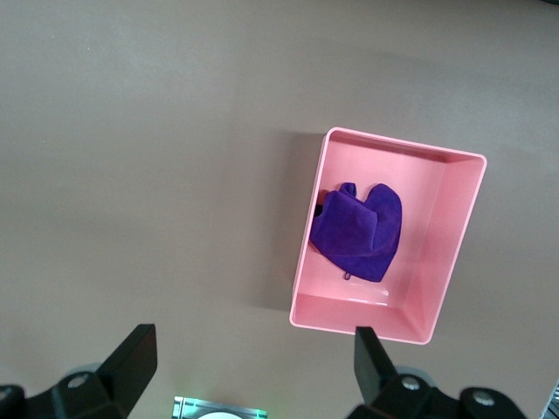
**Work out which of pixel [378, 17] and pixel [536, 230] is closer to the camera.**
pixel [378, 17]

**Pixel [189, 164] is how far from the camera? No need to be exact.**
~588 millimetres

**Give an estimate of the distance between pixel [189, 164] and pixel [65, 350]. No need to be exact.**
~463 millimetres

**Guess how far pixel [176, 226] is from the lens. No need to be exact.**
~615 millimetres

